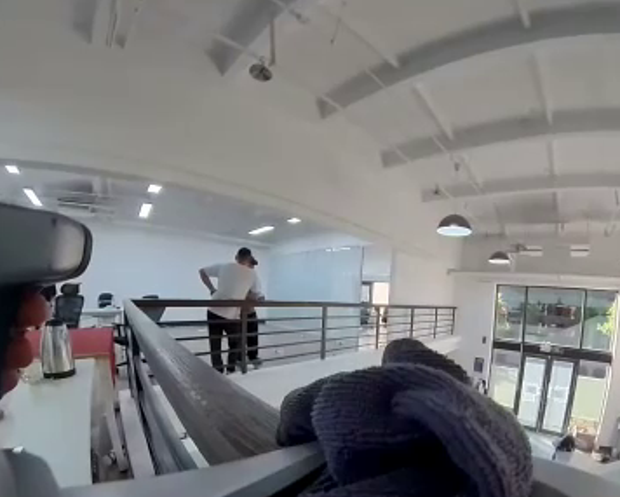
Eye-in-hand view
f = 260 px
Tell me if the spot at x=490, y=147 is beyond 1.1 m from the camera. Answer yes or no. Yes.
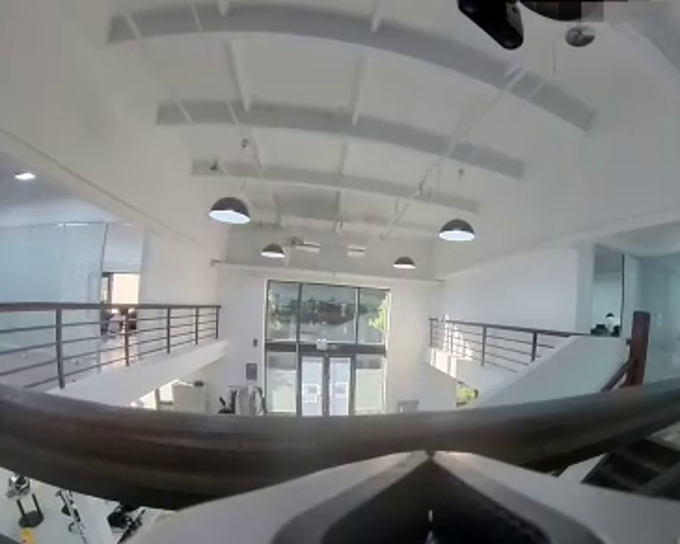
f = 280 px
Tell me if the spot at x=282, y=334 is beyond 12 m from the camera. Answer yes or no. No.
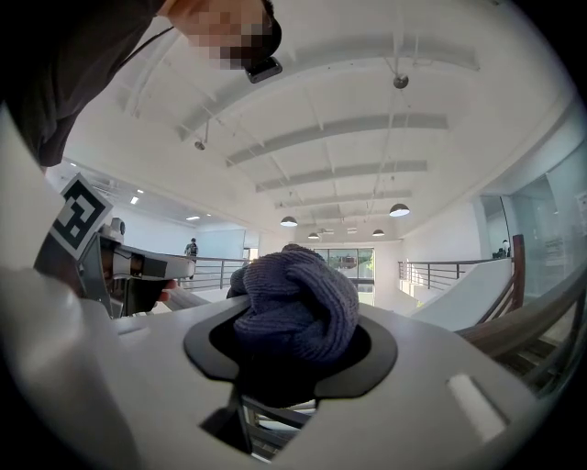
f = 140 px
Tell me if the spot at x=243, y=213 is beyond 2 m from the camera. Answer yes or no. Yes.
